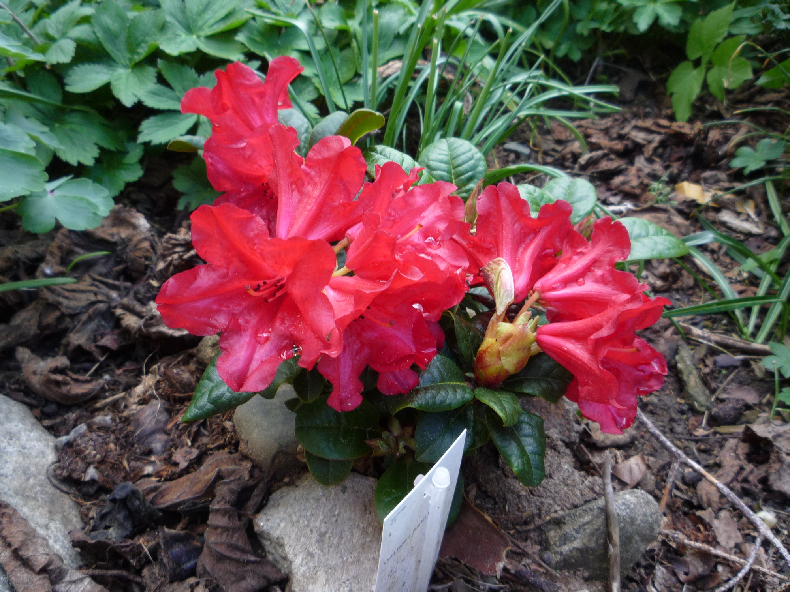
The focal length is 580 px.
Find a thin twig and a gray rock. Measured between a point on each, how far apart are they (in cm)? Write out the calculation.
Thin twig: at (719, 554), depth ~ 21.0 cm
Gray rock: at (590, 533), depth ~ 20.4 cm
Gap in the image plane ~ 5.0 cm
Depth gap = 21.0 - 20.4 = 0.6 cm
Straight-line distance = sqrt(gap in the image plane**2 + depth gap**2) = sqrt(5.0**2 + 0.6**2) = 5.0 cm
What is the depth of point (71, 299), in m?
0.264
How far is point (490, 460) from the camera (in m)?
0.220
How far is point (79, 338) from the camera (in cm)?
25.5
